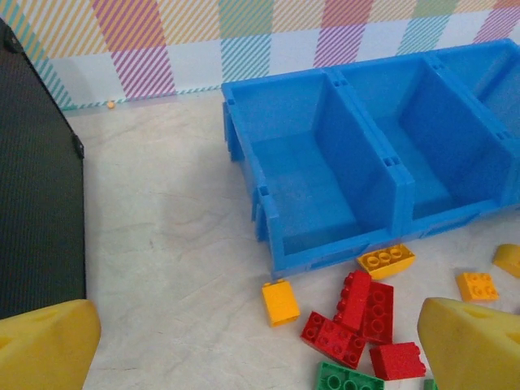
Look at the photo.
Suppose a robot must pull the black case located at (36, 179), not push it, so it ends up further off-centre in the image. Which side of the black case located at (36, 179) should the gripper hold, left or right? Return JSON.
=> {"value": "left"}
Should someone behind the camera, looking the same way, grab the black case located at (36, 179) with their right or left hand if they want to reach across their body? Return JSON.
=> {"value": "right"}
